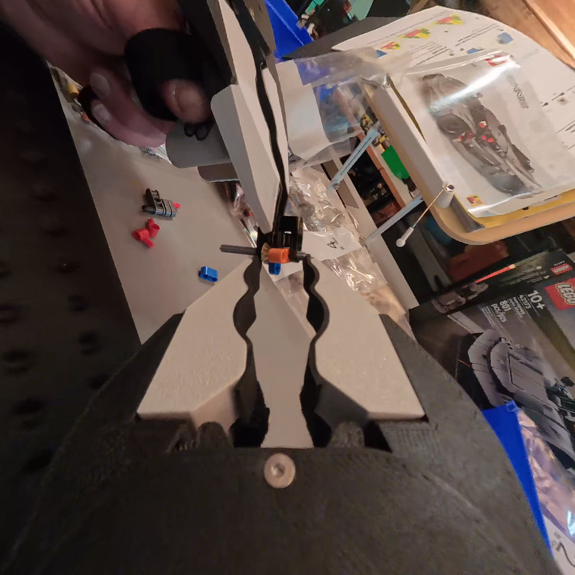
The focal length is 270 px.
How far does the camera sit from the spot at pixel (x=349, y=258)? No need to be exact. Approx. 38 cm
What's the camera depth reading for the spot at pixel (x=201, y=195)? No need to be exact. Approx. 27 cm
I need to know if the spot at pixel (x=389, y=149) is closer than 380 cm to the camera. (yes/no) Yes
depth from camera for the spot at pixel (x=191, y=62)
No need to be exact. Approx. 12 cm
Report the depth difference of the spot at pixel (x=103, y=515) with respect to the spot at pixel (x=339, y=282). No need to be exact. Approx. -7 cm
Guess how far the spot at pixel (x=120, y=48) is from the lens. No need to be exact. Approx. 13 cm
